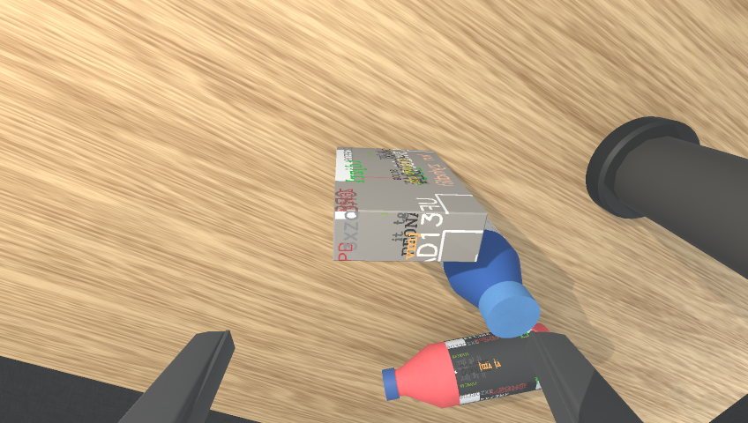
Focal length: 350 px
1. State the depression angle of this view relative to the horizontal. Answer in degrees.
64 degrees
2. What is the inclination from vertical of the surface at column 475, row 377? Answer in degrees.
55 degrees
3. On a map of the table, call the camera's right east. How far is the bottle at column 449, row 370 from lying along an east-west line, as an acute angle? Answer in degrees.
10 degrees
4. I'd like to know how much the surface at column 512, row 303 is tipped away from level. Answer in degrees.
0 degrees
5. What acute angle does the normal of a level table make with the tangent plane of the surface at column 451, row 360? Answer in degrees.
19 degrees
